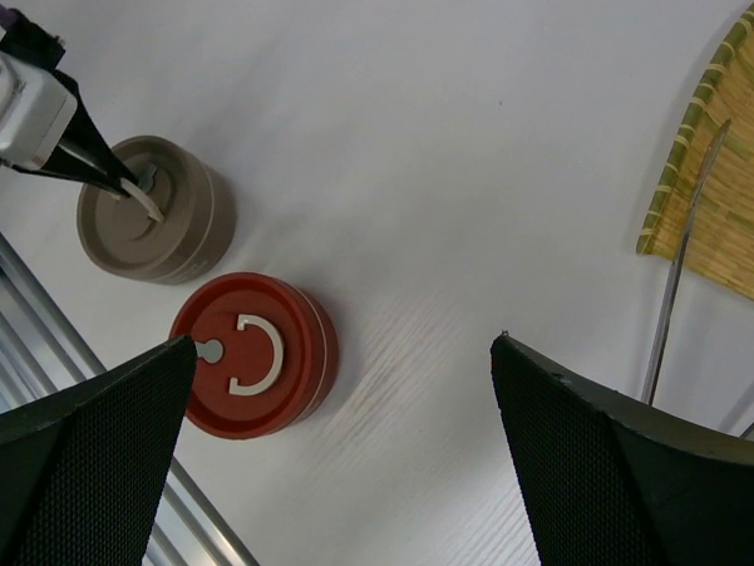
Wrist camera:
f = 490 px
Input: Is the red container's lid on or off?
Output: It's on
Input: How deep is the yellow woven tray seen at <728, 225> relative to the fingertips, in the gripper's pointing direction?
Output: 13.6cm.
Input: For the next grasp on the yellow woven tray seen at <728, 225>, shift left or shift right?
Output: Right.
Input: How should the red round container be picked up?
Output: Grip it around its sides
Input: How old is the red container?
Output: The photo can't show how old the red container is.
